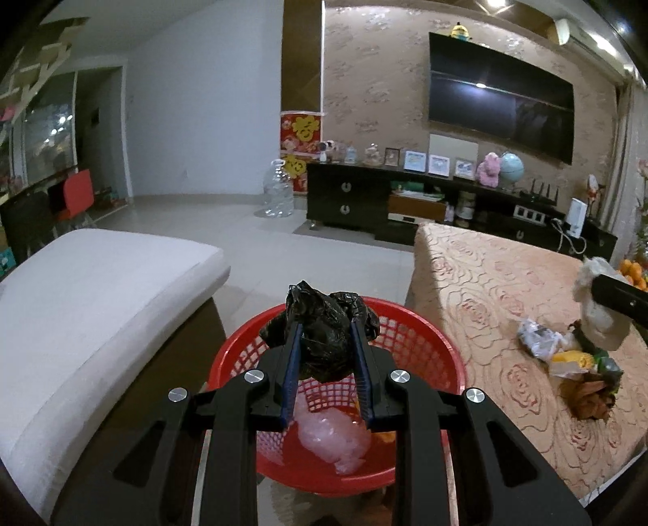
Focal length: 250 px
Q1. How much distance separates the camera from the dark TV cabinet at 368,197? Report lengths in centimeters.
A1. 142.5 centimeters

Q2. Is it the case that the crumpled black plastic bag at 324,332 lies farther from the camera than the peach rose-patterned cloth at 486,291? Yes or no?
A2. no

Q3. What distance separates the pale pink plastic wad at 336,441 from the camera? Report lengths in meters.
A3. 0.227 meters

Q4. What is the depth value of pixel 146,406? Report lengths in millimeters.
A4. 298 millimeters

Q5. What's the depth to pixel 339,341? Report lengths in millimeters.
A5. 114 millimeters

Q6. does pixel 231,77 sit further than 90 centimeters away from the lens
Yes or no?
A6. yes

